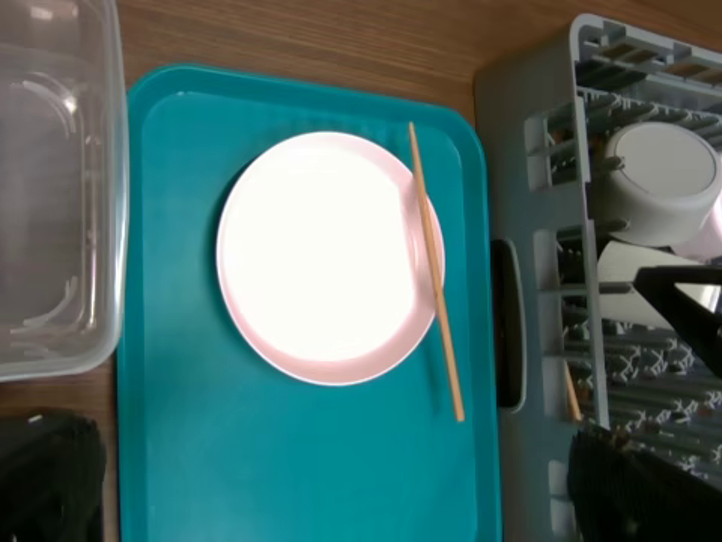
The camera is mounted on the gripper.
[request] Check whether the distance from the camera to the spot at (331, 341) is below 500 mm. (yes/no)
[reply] Yes.
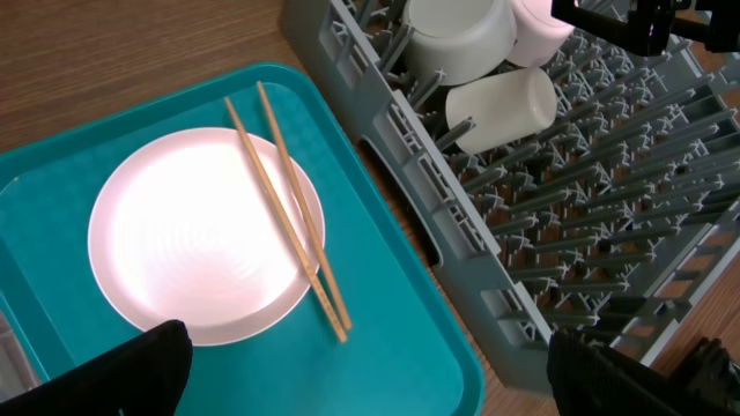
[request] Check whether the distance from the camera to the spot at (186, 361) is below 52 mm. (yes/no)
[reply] No.
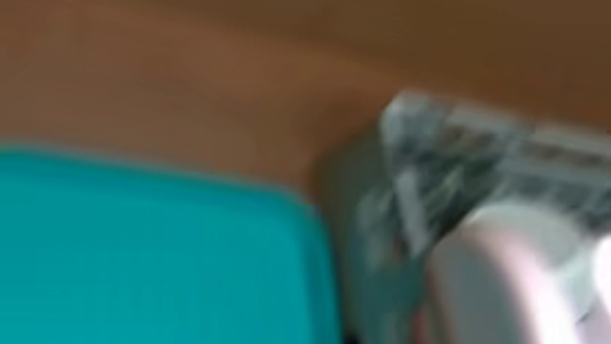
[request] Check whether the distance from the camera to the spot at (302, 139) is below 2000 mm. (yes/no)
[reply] Yes.
